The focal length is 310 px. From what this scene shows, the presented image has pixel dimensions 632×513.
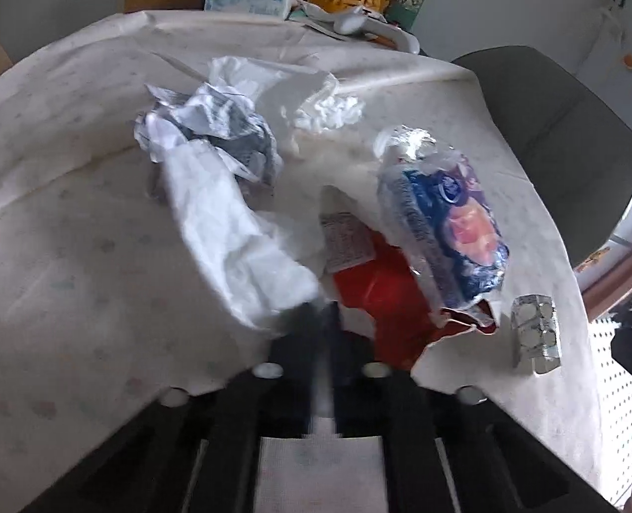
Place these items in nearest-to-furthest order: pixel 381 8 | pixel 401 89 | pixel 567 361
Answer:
pixel 567 361 → pixel 401 89 → pixel 381 8

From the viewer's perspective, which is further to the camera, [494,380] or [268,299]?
[494,380]

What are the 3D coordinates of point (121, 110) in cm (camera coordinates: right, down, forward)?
(-15.1, -10.9, 18.0)

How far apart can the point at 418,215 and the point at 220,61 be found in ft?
0.481

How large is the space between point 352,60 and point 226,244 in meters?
0.309

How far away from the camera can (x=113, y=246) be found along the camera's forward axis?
126mm

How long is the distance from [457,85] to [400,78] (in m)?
0.173

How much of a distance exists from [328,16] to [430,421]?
599mm

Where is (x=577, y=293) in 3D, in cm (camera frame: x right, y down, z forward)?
(23.6, 3.9, 20.0)

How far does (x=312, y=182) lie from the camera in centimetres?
18.4

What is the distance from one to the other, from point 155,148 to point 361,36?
48.8 centimetres

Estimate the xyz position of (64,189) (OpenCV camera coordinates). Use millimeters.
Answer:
(-150, -36, 133)

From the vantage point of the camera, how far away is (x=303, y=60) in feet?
0.909

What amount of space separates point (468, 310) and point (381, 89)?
0.277m

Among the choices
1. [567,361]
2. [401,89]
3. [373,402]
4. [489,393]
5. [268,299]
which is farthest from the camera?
[401,89]

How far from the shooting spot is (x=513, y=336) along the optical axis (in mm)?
156

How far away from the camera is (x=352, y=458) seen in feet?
0.340

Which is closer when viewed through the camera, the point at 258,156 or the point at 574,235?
the point at 258,156

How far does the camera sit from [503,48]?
17.47 inches

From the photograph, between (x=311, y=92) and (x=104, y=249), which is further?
(x=311, y=92)

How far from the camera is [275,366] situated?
8.4cm

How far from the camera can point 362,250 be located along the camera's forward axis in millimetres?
147

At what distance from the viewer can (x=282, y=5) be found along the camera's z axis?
357mm
